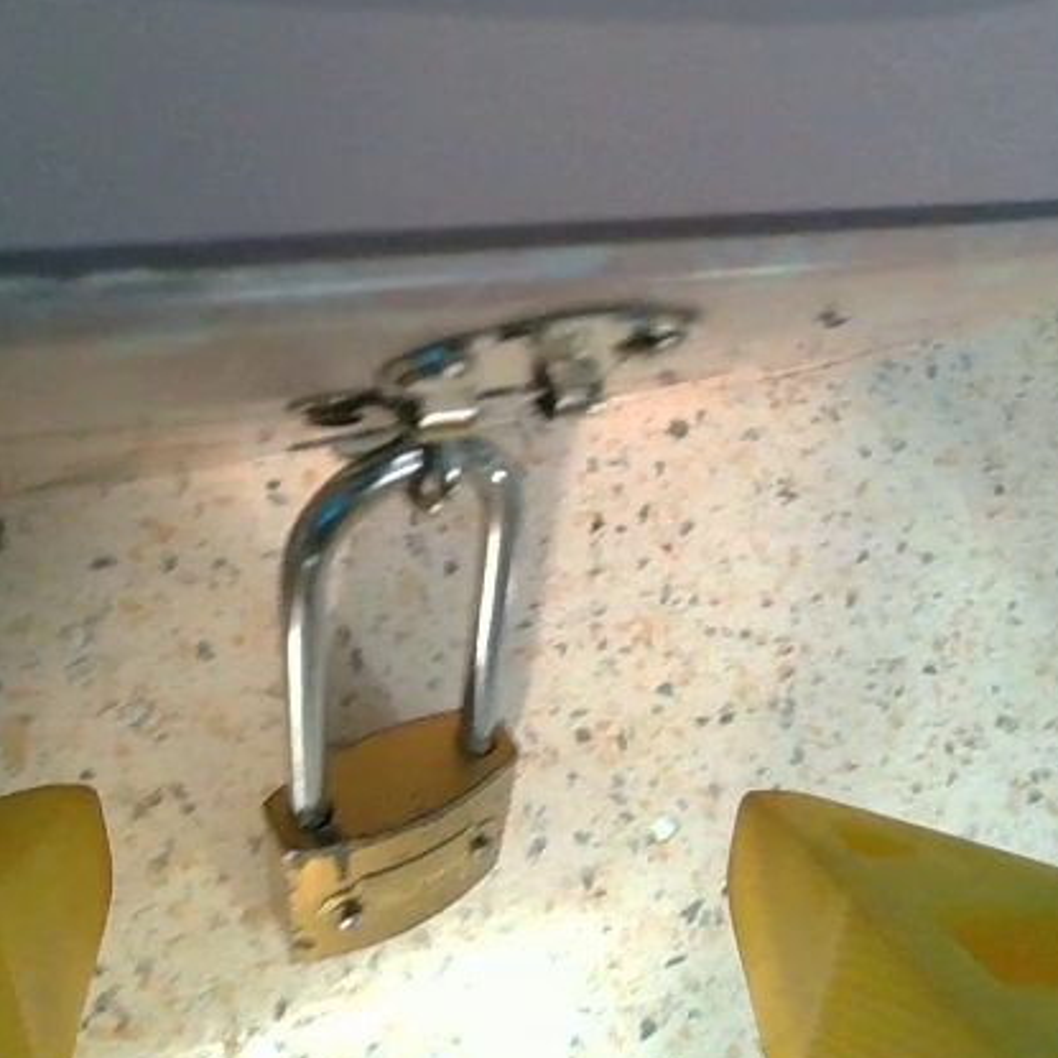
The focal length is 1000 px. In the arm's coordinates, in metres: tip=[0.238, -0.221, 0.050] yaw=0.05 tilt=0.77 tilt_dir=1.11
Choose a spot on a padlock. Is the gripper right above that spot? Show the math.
Padlock: at (391, 827)
Going straight down, the gripper lands at: (354, 820)
Gap right in the image ~ 0.004 m
Gap up in the image ~ -0.001 m
Image right, in the arm's axes = (cos(yaw), sin(yaw)) = (cos(0.05), sin(0.05)) = (0.999, 0.050)
Image up, in the arm's axes = (-sin(yaw), cos(yaw)) = (-0.050, 0.999)
Move = gap right * image right + gap up * image up = 0.004 * (0.999, 0.050) + (-0.001) * (-0.050, 0.999) = (0.004, -0.001) m
Goal = tip + move = (0.238, -0.221) + (0.004, -0.001) = (0.242, -0.222) m
Distance to move = sqrt(0.004**2 + (-0.001)**2) = 0.004 m
Lined up (within 0.02 m)? 0.004 < 0.02, so yes
